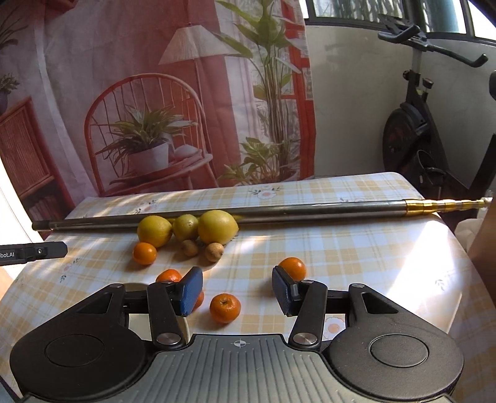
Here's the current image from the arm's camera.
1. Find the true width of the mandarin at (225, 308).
3.6 cm
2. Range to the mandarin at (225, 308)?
24.3 cm
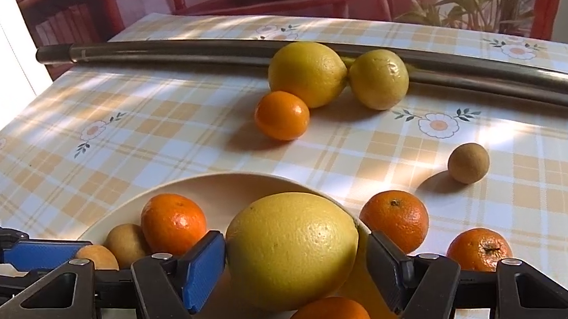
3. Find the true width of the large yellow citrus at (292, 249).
4.7 cm
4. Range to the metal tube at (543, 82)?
25.7 cm
